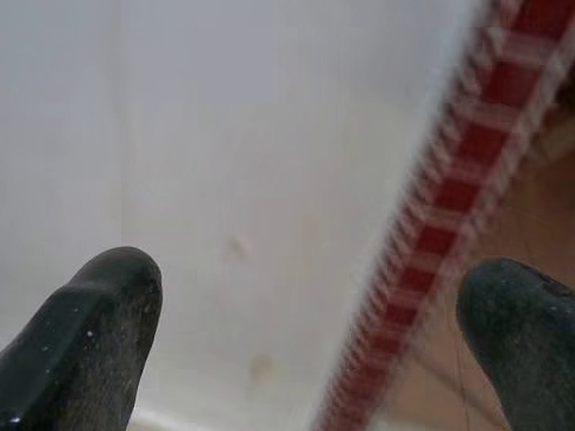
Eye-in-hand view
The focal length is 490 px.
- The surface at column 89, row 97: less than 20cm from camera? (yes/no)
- No.
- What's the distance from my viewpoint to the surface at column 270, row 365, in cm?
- 69.8cm.
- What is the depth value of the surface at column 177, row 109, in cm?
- 49.7cm.
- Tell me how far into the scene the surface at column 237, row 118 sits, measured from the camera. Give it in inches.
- 19.2in.
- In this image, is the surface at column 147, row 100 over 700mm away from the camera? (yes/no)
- No.
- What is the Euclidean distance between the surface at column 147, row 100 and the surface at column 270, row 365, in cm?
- 41.0cm.
